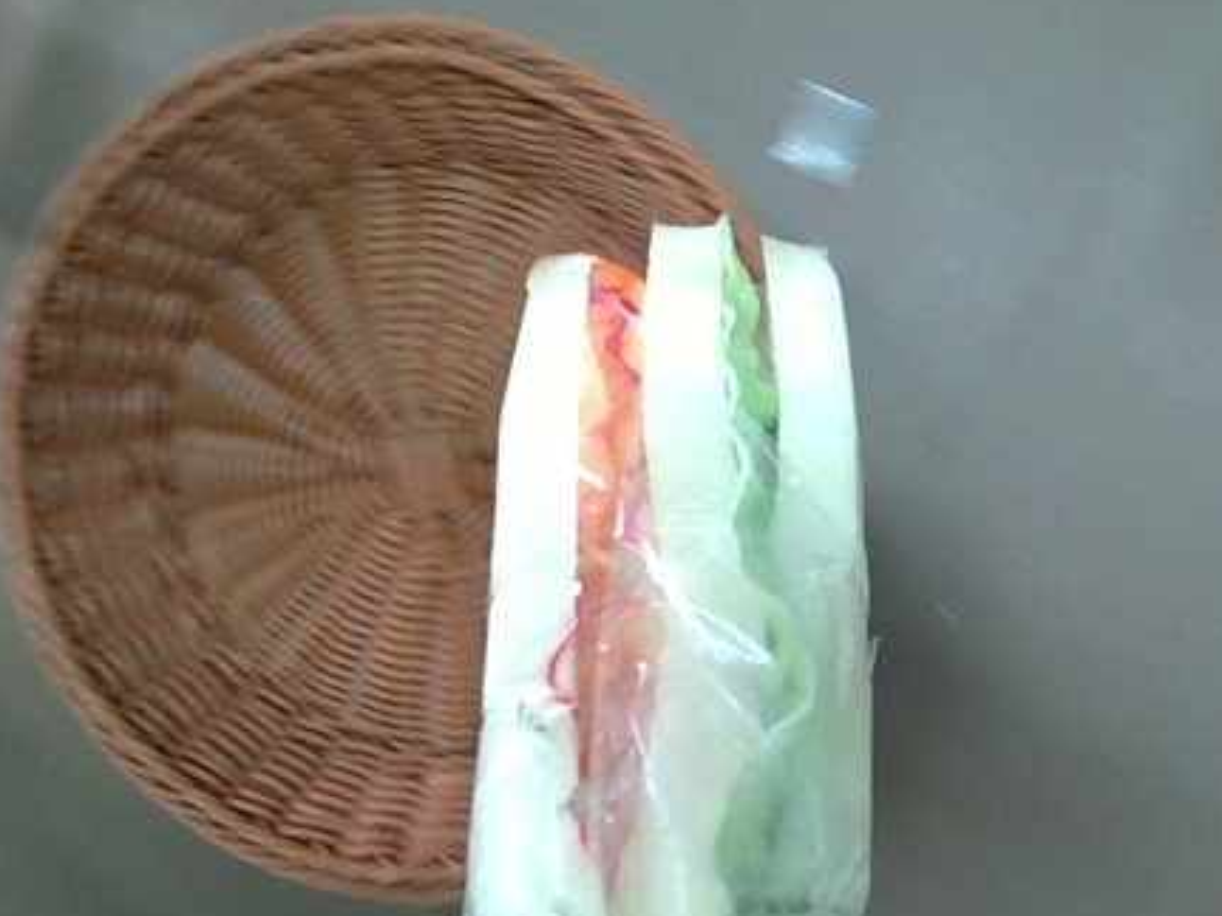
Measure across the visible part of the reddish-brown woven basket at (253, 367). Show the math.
Physical size ≈ 28.4 cm
Opposite edges: (156, 795), (470, 26)
Size in pixels = √((470 - 156)² + (795 - 26)²) = 831 px
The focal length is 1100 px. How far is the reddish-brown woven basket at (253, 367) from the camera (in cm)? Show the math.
Depth = focal length · physical size / size in pixels = 1100 · 28.4 / 831 = 37.6 cm
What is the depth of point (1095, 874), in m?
0.402
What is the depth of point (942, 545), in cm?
39.8
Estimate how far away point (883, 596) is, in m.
0.403
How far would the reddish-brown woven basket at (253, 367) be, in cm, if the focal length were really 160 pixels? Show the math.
Depth = focal length · physical size / size in pixels = 160 · 28.4 / 831 = 5.5 cm
